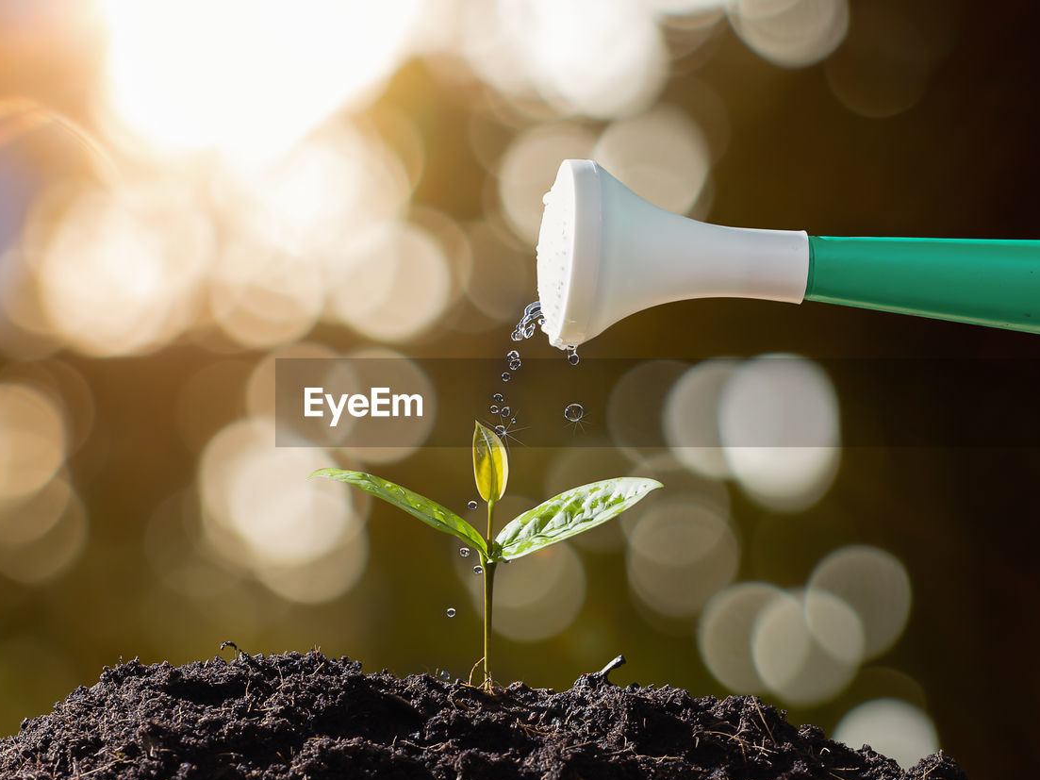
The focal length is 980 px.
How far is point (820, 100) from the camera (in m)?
0.42
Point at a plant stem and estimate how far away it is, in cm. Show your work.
Pixel: (486, 597)
Endpoints: (486, 688), (489, 500)
Size in the image = √((489 − 486)² + (688 − 500)²) = 188 px
Physical size ≈ 5.6 cm
Depth = focal length × physical size ÷ size in the image = 980 × 5.6 ÷ 188 = 29.2 cm
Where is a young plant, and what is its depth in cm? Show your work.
Pixel: (516, 530)
Endpoints: (310, 474), (658, 487)
Size in the image = √((658 − 310)² + (487 − 474)²) = 348 px
Physical size ≈ 10.2 cm
Depth = focal length × physical size ÷ size in the image = 980 × 10.2 ÷ 348 = 28.7 cm
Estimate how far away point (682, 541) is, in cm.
42.9
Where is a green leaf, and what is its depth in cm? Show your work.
Pixel: (409, 504)
Endpoints: (318, 470), (485, 540)
Size in the image = √((485 − 318)² + (540 − 470)²) = 181 px
Physical size ≈ 5.2 cm
Depth = focal length × physical size ÷ size in the image = 980 × 5.2 ÷ 181 = 28.2 cm
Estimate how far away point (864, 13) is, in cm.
42.1
